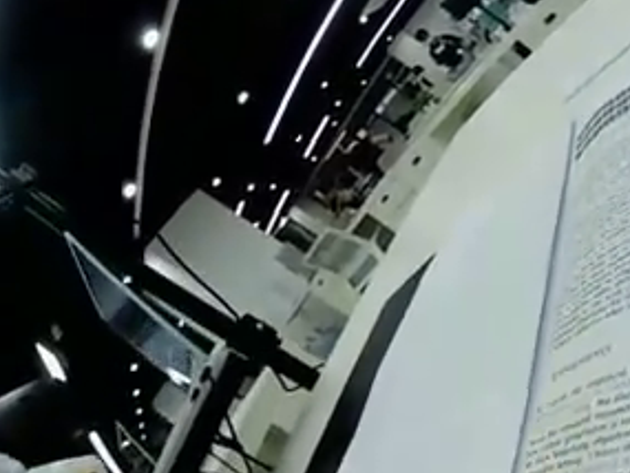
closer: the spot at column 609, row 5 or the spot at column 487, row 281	spot at column 487, row 281
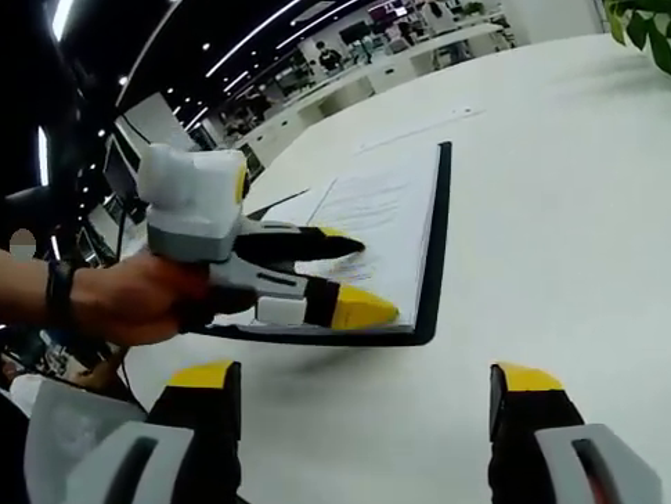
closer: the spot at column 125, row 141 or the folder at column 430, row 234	folder at column 430, row 234
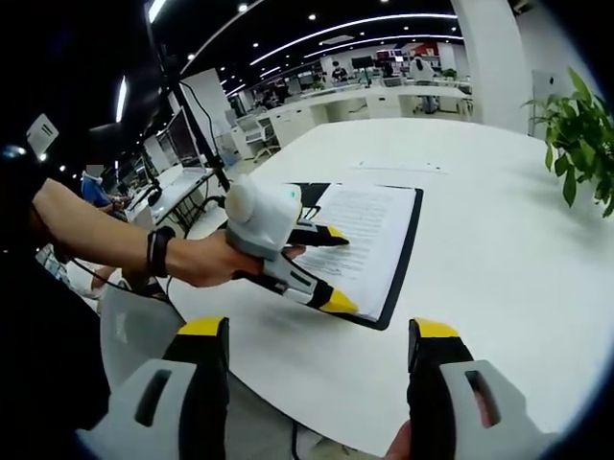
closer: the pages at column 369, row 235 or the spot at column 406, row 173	pages at column 369, row 235
